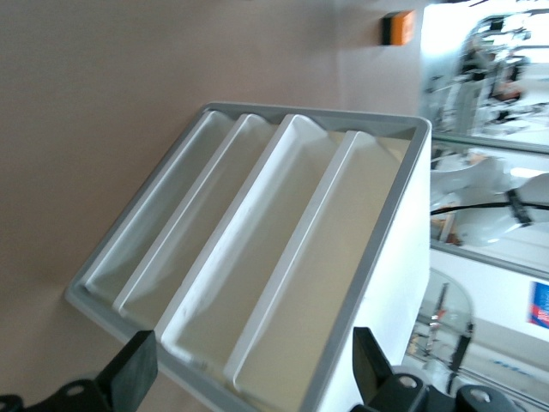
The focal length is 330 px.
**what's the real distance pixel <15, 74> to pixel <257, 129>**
about 22.8 cm

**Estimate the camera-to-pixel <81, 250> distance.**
about 35.2 cm

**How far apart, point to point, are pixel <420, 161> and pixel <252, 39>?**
about 34.3 cm

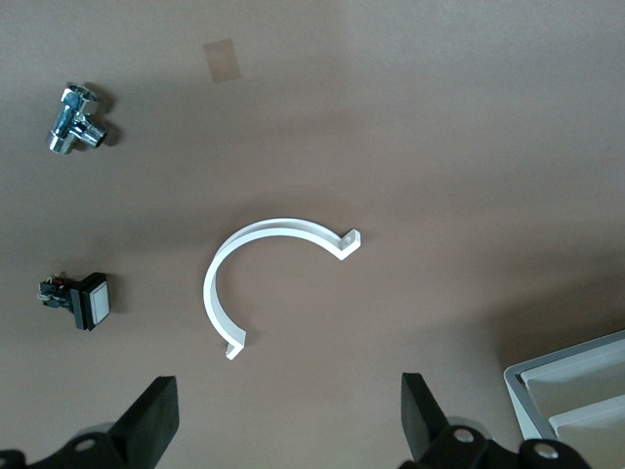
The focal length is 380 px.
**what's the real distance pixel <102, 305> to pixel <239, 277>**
about 14.2 cm

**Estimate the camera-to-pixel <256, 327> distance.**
about 42.2 cm

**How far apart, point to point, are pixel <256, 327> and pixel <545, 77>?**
about 36.7 cm

